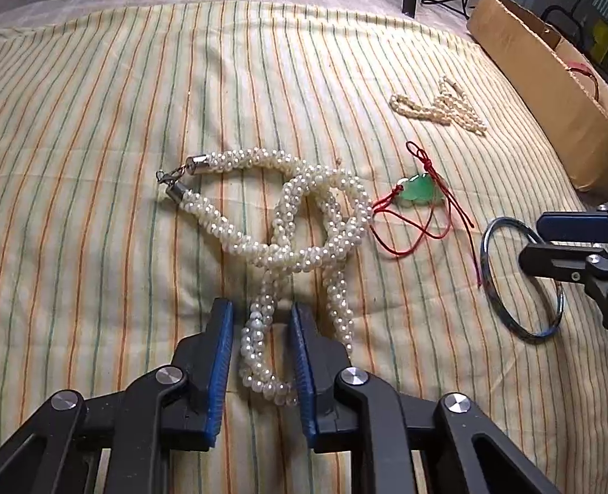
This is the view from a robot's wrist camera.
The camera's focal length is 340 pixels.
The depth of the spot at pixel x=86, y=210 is 11.6 centimetres.
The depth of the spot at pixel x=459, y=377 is 12.6 centimetres.
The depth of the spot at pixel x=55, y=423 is 5.3 centimetres.
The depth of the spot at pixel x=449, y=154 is 18.4 centimetres.
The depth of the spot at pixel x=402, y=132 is 18.3 centimetres.
